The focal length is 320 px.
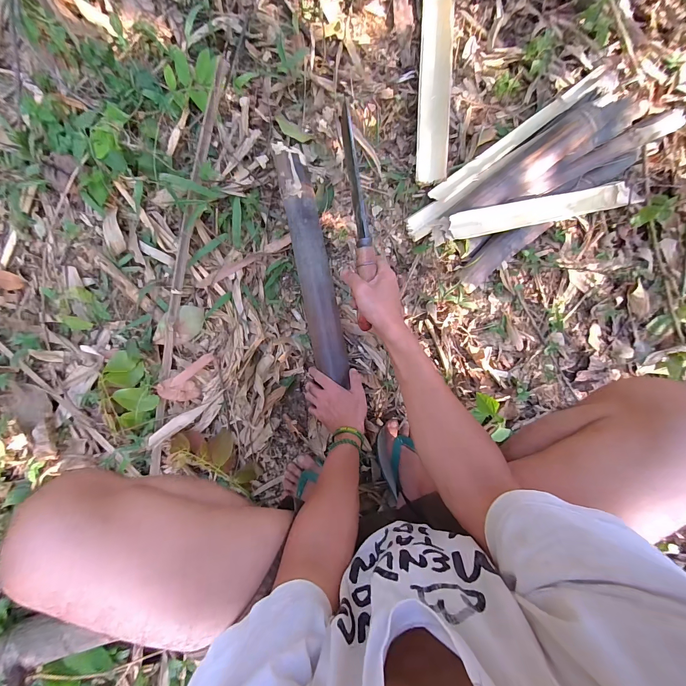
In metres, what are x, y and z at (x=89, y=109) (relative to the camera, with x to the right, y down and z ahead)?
(-0.518, -0.477, 0.650)

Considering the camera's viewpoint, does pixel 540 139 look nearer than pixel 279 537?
No

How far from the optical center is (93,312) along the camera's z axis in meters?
0.66

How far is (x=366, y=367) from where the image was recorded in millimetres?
713

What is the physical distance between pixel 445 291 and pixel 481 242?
147 mm

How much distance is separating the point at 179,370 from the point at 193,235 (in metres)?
0.30

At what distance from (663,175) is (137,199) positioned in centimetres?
123.5

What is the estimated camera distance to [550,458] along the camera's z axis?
0.38 m

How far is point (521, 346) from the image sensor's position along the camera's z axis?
75.4cm

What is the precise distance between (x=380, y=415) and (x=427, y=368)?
0.33 m

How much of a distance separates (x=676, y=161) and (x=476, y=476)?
40.48 inches

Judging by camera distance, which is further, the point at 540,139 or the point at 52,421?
the point at 540,139

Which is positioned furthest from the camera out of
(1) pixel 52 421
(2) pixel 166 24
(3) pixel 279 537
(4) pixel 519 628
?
(2) pixel 166 24

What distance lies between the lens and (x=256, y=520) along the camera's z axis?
0.40m

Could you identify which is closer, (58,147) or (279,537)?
(279,537)

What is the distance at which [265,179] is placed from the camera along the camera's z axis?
70.9cm

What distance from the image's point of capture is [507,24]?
778mm

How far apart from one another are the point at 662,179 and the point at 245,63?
1059 millimetres

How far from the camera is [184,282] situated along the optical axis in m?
0.69

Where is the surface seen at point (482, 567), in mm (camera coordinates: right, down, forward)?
(121, 195, 276)

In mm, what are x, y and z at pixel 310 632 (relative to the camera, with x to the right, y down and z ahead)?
(-27, 244, 268)

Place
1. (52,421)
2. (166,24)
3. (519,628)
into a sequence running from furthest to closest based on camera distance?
(166,24), (52,421), (519,628)

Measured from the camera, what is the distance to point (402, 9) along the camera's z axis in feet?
2.47
